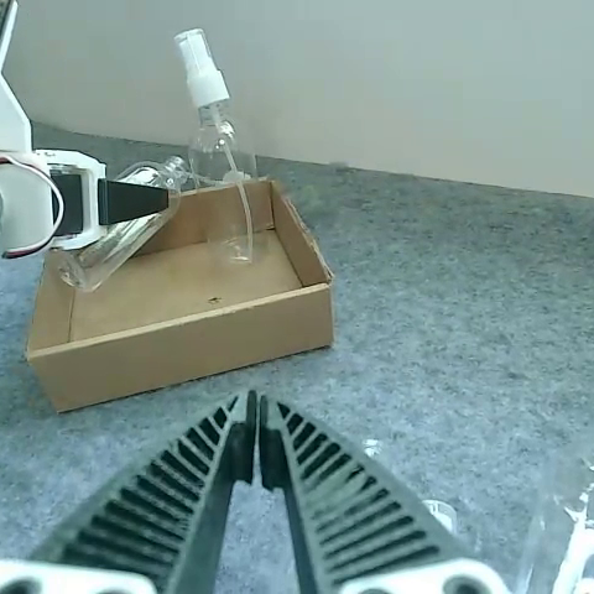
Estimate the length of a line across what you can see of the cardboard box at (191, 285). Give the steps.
Physical span ≈ 15.6 cm
Endpoints: (31, 326), (320, 253)
Span in pixels = √((320 − 31)² + (326 − 253)²) = 298 px
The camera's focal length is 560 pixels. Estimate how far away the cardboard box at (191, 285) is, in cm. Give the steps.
Distance from the camera = focal length × physical span ÷ span in pixels = 560 × 15.6 ÷ 298 = 29.3 cm
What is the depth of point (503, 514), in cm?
22.2
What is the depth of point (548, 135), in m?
0.410
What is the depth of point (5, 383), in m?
0.311
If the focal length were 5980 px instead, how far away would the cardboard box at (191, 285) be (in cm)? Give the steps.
Distance from the camera = focal length × physical span ÷ span in pixels = 5980 × 15.6 ÷ 298 = 313.0 cm
